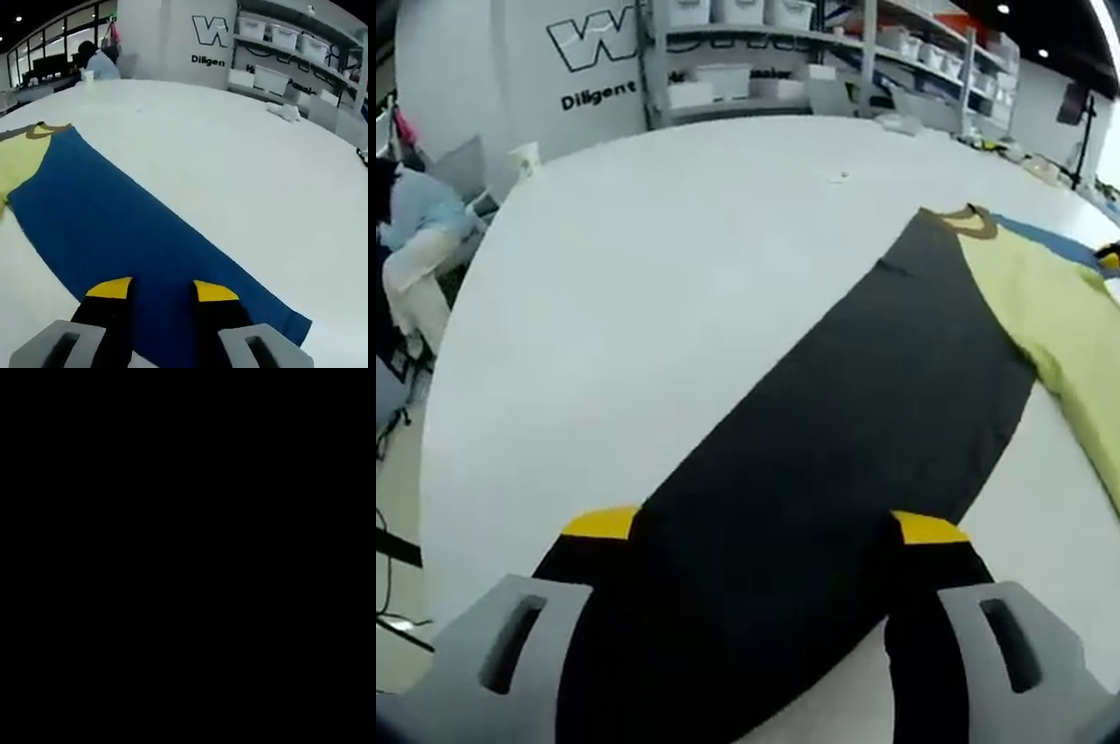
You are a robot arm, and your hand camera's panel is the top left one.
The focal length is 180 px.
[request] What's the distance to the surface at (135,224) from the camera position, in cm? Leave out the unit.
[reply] 15.3
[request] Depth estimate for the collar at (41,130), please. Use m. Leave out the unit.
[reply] 0.303
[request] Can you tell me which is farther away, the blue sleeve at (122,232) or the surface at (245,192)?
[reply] surface at (245,192)
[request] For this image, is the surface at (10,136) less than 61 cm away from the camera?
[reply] Yes
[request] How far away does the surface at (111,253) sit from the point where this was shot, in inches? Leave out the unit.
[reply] 5.0
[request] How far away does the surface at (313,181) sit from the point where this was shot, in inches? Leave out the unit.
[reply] 10.2
